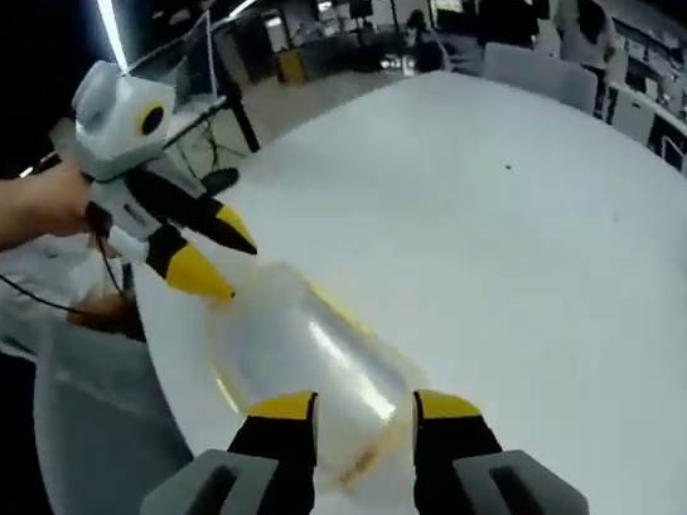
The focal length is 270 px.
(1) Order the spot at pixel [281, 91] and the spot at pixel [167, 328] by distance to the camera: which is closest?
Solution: The spot at pixel [167, 328]
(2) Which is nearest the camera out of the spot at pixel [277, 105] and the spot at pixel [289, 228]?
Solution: The spot at pixel [289, 228]
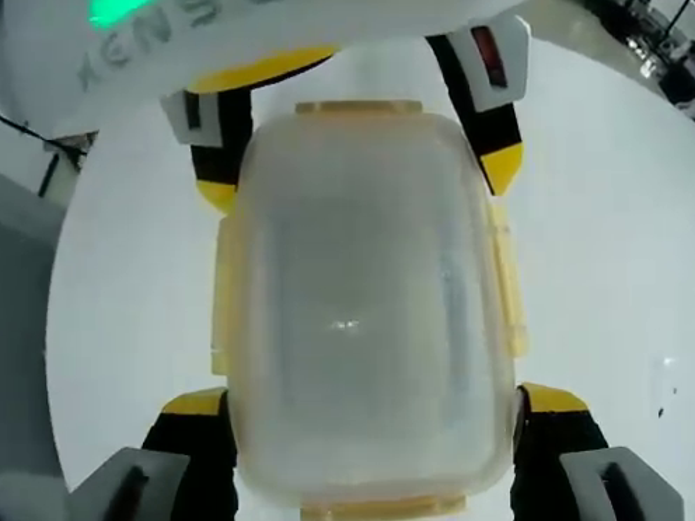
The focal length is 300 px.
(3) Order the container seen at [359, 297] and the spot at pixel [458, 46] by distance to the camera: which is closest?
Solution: The spot at pixel [458, 46]
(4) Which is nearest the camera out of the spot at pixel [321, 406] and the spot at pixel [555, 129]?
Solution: The spot at pixel [321, 406]
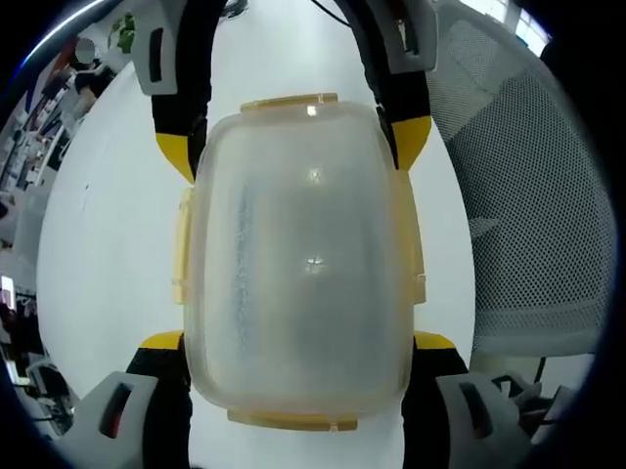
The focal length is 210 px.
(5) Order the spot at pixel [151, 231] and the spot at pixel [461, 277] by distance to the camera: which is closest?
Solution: The spot at pixel [461, 277]
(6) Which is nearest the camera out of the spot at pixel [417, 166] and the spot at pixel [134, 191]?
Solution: The spot at pixel [417, 166]
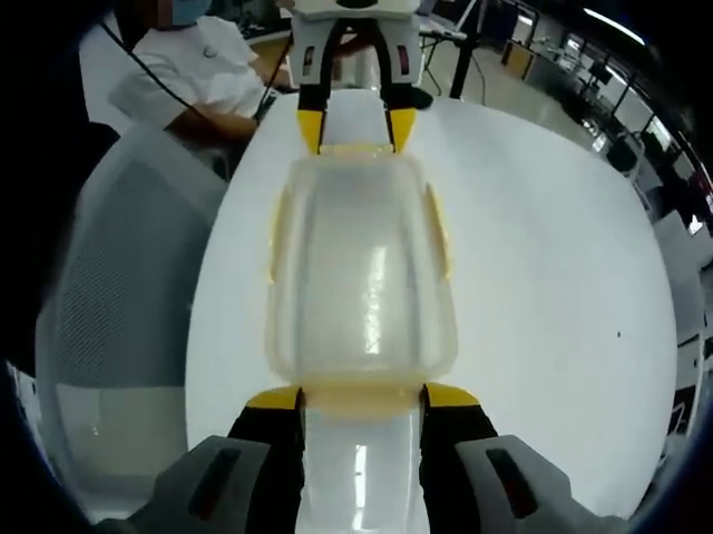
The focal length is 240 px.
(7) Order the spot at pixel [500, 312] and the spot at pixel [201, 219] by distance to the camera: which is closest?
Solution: The spot at pixel [500, 312]
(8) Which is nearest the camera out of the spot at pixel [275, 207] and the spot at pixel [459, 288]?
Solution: The spot at pixel [459, 288]
